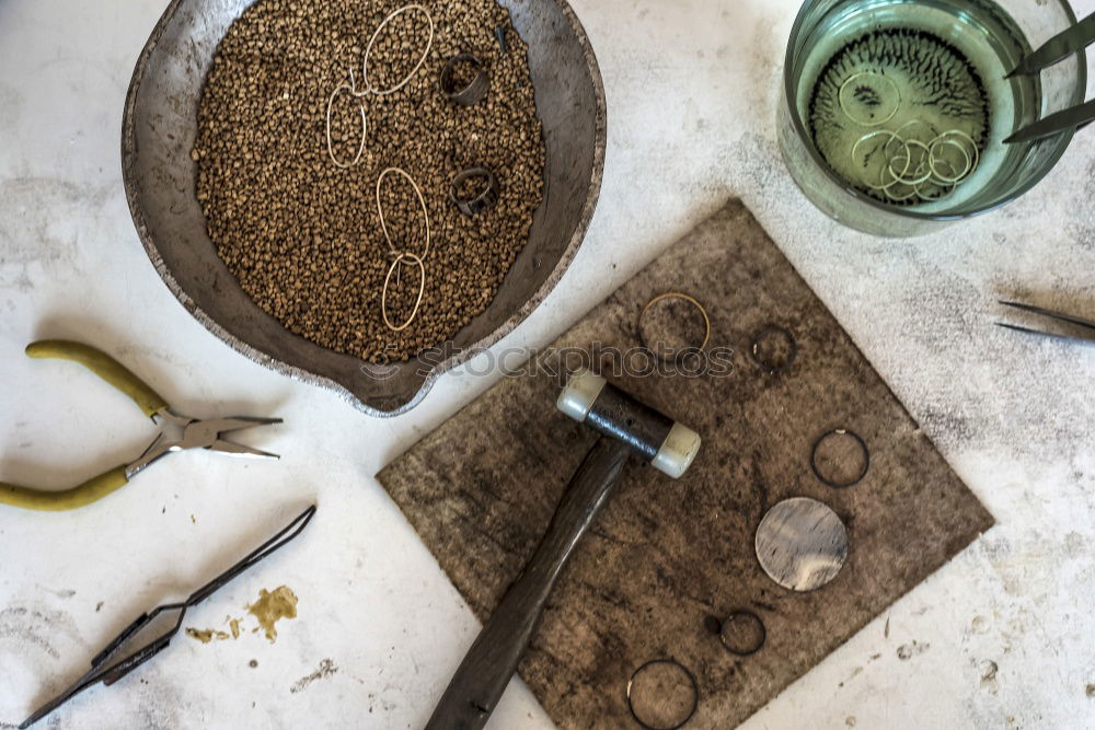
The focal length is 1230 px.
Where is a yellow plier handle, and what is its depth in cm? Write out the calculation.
Pixel: (101, 370)
Edges: (31, 343), (166, 404)
Size in the image = sqrt((166 - 31)^2 + (404 - 343)^2) = 148 px
Actual size: about 6.6 cm
Depth = focal length * actual size / size in the image = 1230 * 6.6 / 148 = 54.9 cm
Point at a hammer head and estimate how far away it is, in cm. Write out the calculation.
Pixel: (630, 423)
Edges: (566, 385), (692, 460)
Size in the image = sqrt((692 - 566)^2 + (460 - 385)^2) = 147 px
Actual size: about 6.2 cm
Depth = focal length * actual size / size in the image = 1230 * 6.2 / 147 = 51.9 cm
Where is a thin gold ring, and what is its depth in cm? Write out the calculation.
Pixel: (690, 302)
Edges: (655, 297), (710, 324)
Size in the image = sqrt((710 - 655)^2 + (324 - 297)^2) = 61 px
Actual size: about 2.8 cm
Depth = focal length * actual size / size in the image = 1230 * 2.8 / 61 = 56.5 cm
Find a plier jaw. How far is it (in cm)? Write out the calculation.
Pixel: (198, 438)
Edges: (126, 467), (283, 421)
Size in the image = sqrt((283 - 126)^2 + (467 - 421)^2) = 164 px
Actual size: about 7.2 cm
Depth = focal length * actual size / size in the image = 1230 * 7.2 / 164 = 54.0 cm
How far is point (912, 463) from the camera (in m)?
0.55
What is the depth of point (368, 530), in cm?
55.5
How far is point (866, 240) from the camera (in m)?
0.56
